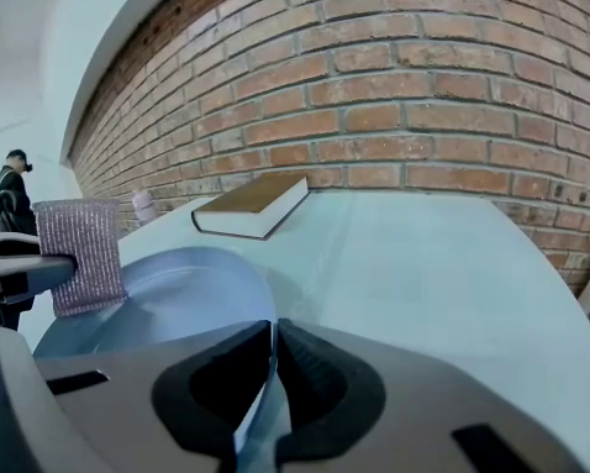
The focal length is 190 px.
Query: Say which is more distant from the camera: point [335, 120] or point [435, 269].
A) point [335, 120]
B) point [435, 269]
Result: A
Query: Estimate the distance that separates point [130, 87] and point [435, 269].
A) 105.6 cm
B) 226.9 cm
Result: A
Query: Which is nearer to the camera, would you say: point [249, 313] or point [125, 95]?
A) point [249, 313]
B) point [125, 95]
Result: A
